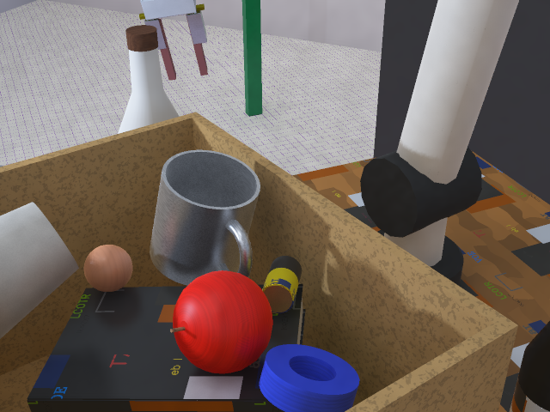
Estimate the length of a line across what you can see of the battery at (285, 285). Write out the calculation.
Actual size ≈ 2.4 cm
Edge pixels: (265, 280), (296, 288)
Apparent size = sqrt((296 - 265)^2 + (288 - 280)^2) = 32 px
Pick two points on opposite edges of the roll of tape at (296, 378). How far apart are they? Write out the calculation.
Actual size ≈ 6.5 cm
Edge pixels: (260, 378), (358, 378)
Apparent size = 358 - 260 = 98 px
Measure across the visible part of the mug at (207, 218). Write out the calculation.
Actual size ≈ 7.8 cm
Edge pixels: (156, 213), (250, 223)
Apparent size = sqrt((250 - 156)^2 + (223 - 213)^2) = 95 px
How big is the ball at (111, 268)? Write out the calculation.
Actual size ≈ 3.8 cm
Edge pixels: (84, 268), (131, 268)
Apparent size = 131 - 84 = 47 px
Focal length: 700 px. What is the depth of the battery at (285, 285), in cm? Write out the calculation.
Distance = focal length * actual size / apparent size = 700 * 2.4 / 32 = 52.5 cm
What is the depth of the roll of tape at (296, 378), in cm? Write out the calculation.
Distance = focal length * actual size / apparent size = 700 * 6.5 / 98 = 46.4 cm
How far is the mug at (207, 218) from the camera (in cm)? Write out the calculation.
Distance = focal length * actual size / apparent size = 700 * 7.8 / 95 = 57.5 cm
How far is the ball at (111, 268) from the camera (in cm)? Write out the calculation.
Distance = focal length * actual size / apparent size = 700 * 3.8 / 47 = 56.6 cm
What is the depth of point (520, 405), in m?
0.538
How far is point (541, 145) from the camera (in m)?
1.483
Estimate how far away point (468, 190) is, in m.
0.757
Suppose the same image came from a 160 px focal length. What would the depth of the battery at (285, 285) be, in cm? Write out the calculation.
Distance = focal length * actual size / apparent size = 160 * 2.4 / 32 = 12.0 cm
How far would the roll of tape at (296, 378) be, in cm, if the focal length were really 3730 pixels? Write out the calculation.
Distance = focal length * actual size / apparent size = 3730 * 6.5 / 98 = 247.4 cm
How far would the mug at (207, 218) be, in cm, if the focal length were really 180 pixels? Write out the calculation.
Distance = focal length * actual size / apparent size = 180 * 7.8 / 95 = 14.8 cm
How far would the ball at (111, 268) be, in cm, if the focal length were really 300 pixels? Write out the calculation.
Distance = focal length * actual size / apparent size = 300 * 3.8 / 47 = 24.3 cm
